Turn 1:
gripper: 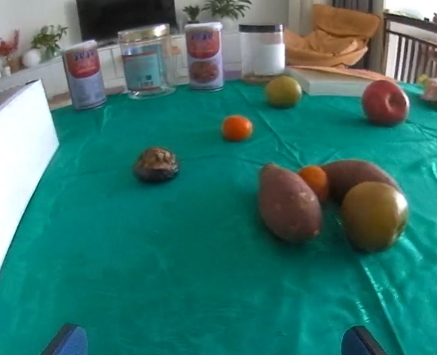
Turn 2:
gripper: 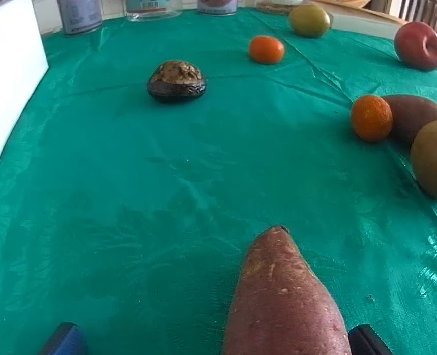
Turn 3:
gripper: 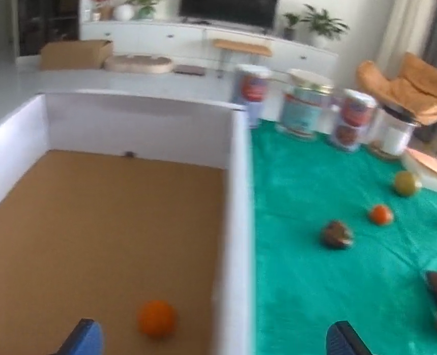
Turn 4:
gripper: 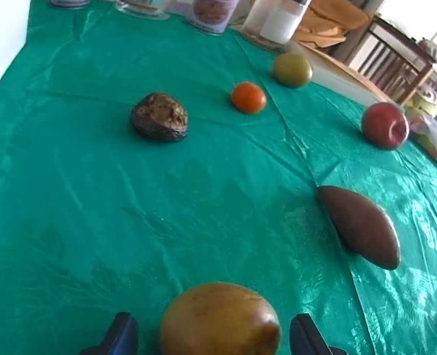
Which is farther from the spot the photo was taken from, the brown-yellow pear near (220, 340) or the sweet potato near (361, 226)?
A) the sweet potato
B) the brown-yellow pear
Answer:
A)
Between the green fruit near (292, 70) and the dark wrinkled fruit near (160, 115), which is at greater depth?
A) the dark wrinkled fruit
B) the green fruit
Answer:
B)
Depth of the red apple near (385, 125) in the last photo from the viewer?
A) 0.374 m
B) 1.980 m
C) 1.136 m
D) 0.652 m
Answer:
A)
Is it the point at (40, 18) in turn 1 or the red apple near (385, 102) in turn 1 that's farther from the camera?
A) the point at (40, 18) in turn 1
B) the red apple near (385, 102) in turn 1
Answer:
A)
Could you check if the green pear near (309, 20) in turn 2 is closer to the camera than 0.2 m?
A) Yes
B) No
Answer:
B)
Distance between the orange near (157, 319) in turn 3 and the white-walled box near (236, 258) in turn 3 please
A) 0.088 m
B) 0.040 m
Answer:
A)
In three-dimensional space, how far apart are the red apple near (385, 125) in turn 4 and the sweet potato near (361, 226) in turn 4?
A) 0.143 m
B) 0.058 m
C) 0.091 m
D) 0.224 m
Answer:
D)
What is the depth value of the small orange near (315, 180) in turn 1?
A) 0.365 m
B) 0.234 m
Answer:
B)
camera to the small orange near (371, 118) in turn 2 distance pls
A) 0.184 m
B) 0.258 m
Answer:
A)
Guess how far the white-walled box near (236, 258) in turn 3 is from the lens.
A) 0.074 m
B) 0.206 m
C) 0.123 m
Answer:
B)
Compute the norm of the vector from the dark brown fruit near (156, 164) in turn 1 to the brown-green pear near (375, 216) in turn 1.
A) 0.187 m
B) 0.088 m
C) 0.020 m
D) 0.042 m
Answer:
A)
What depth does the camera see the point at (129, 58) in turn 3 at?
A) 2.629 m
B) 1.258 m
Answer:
A)
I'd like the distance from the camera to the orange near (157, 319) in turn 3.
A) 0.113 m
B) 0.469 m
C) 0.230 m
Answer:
C)
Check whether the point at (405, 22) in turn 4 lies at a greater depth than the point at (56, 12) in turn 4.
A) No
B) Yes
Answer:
B)
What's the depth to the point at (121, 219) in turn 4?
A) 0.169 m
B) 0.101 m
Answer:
A)
